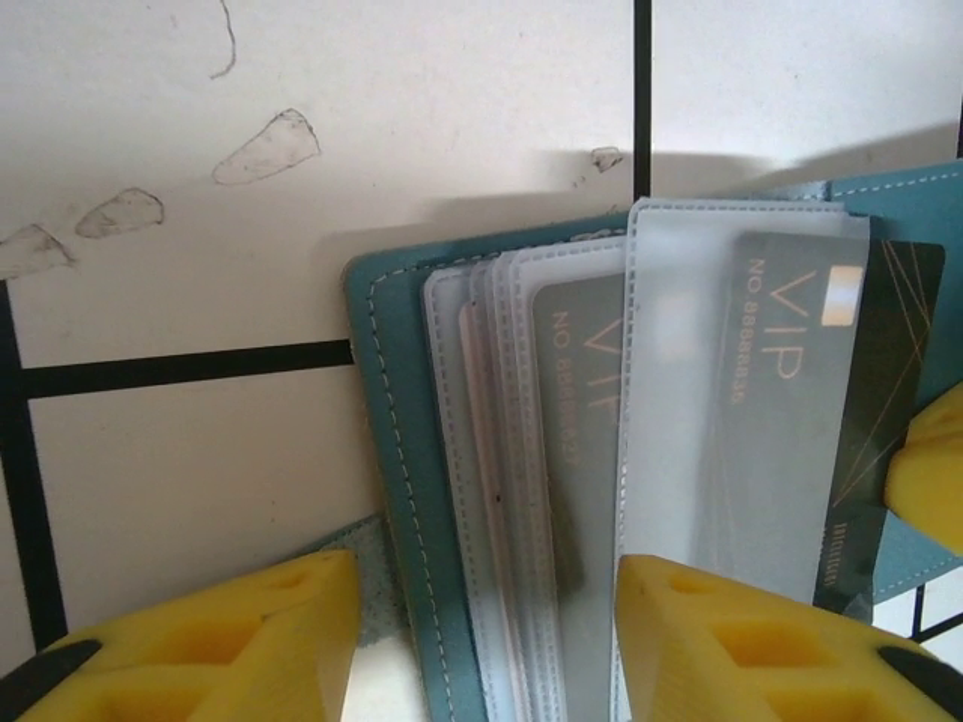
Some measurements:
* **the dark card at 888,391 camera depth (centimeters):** 12.0
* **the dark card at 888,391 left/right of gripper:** right
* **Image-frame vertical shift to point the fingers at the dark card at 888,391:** up
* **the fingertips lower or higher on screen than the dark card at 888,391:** lower
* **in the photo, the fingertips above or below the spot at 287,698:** above
